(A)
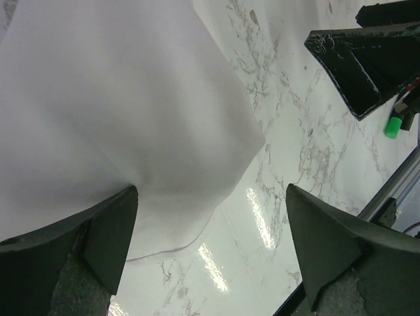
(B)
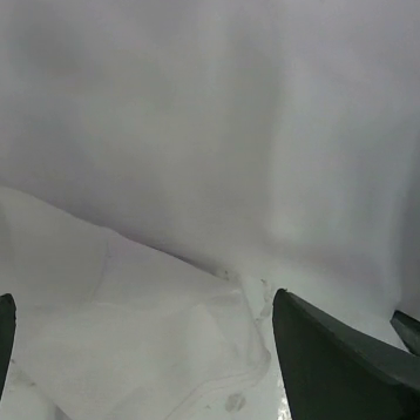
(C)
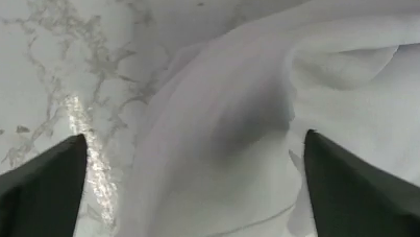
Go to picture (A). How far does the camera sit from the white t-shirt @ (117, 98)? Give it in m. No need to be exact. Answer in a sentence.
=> That's 0.18 meters.
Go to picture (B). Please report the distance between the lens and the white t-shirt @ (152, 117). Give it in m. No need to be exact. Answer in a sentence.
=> Its depth is about 0.19 meters.
